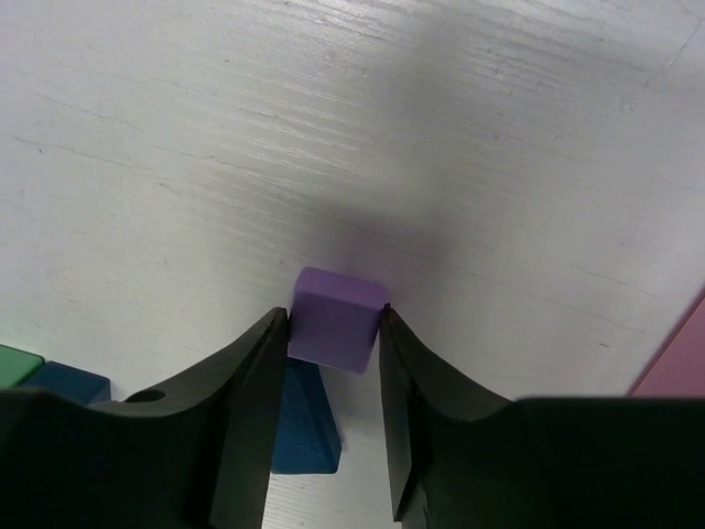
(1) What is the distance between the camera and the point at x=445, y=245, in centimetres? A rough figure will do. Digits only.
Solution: 14
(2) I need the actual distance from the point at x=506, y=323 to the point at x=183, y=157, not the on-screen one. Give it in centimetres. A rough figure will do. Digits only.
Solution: 12
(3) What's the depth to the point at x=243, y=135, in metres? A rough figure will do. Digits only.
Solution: 0.13
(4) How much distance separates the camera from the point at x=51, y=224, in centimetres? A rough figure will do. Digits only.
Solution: 16
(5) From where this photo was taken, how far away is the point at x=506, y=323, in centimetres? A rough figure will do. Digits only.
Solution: 15
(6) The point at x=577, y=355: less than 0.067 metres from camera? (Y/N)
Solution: N
